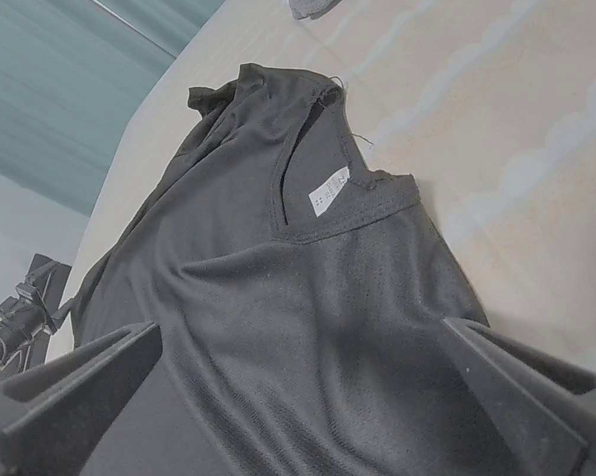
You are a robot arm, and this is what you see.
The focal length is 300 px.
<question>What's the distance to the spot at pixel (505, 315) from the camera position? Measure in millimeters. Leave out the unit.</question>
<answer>104</answer>
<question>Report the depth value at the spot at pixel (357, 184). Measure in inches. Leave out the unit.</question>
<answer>6.5</answer>
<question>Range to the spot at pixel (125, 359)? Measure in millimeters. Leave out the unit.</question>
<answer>78</answer>
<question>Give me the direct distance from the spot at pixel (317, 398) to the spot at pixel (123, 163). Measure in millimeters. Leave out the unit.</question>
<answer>925</answer>
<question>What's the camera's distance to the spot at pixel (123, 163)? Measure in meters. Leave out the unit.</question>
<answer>0.832</answer>
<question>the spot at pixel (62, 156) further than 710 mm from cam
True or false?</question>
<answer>true</answer>
